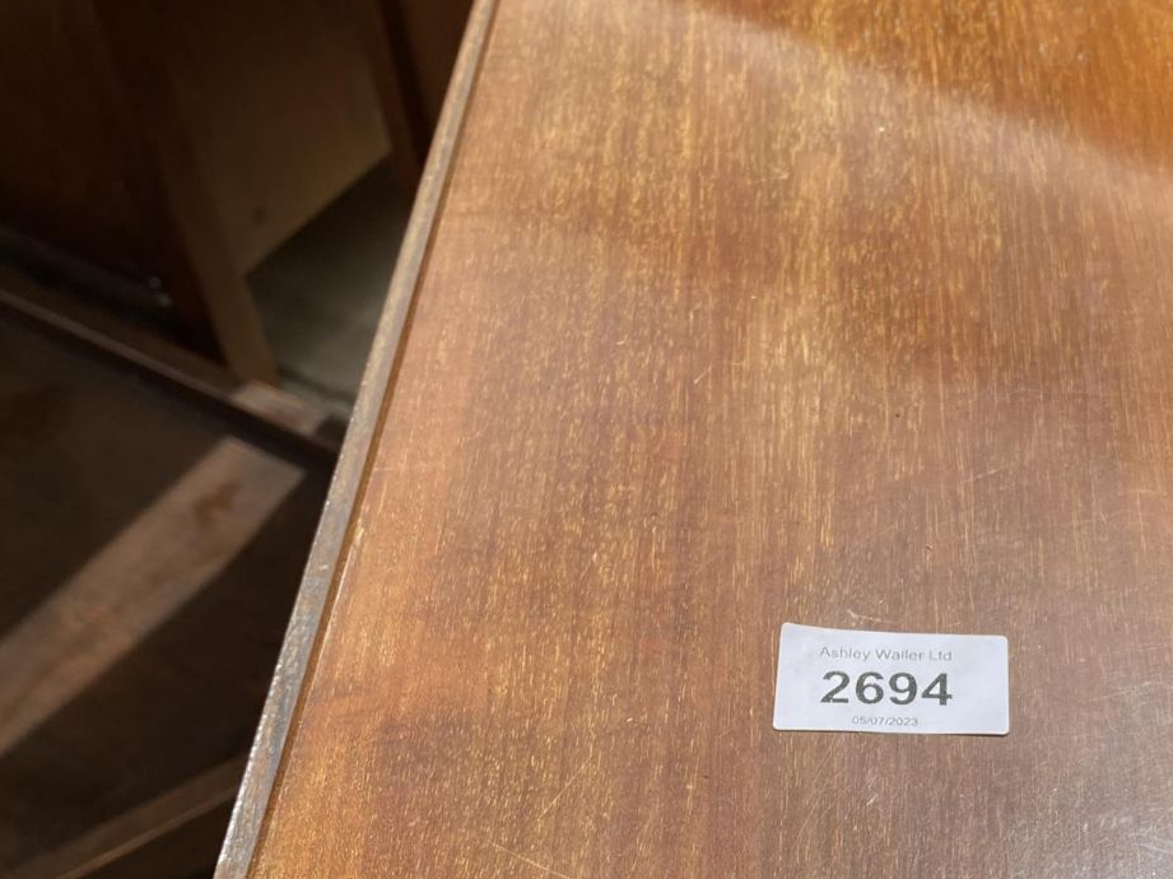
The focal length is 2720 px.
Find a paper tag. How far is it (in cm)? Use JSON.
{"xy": [889, 682], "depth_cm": 41.5}
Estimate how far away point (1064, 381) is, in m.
0.461
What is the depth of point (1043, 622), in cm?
42.6
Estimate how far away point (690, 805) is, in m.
0.403
